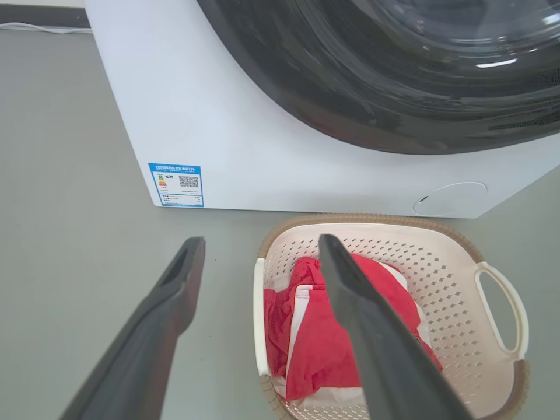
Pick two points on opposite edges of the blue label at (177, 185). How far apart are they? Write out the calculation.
True span ≈ 7.2 cm
Edge pixels: (154, 185), (202, 185)
Span in pixels = 202 - 154 = 48 px
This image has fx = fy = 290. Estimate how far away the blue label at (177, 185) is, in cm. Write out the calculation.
Distance from the camera = focal length · true span / span in pixels = 290 · 7.2 / 48 = 43.5 cm
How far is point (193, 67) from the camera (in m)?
0.265
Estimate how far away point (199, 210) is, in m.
0.500
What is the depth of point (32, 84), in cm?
61.5
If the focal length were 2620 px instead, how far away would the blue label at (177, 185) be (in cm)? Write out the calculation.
Distance from the camera = focal length · true span / span in pixels = 2620 · 7.2 / 48 = 393.0 cm
